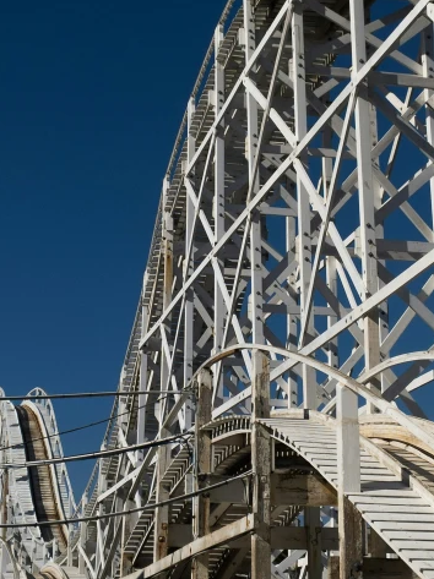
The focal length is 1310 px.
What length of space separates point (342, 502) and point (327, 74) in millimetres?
8578

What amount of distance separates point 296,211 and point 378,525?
10998 mm

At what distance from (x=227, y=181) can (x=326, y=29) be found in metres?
4.44

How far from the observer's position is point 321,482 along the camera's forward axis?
1256 centimetres

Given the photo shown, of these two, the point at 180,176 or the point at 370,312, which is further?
the point at 180,176

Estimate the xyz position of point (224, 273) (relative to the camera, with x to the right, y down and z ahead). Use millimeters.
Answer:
(126, -253, 20650)

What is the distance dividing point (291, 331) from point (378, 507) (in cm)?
936

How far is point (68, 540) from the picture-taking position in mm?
34815

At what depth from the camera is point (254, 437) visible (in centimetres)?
1302

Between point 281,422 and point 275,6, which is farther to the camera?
point 275,6

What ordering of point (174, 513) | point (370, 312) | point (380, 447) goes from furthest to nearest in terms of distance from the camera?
1. point (174, 513)
2. point (370, 312)
3. point (380, 447)

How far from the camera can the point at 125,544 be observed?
20300 mm

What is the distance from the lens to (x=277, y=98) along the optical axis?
19.3m

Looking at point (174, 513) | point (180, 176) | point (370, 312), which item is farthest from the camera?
point (180, 176)

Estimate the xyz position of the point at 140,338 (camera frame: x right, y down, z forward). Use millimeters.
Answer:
(-1474, 942, 25144)

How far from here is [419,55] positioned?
16.2m

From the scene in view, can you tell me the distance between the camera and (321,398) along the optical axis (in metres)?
16.7

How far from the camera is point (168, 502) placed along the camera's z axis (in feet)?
47.6

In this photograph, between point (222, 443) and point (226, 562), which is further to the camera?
point (226, 562)

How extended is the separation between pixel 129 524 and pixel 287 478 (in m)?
8.99

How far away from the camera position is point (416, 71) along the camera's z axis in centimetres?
1635

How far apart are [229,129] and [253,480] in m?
8.15

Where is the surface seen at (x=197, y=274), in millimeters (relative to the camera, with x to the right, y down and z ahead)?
(-290, -225, 19894)
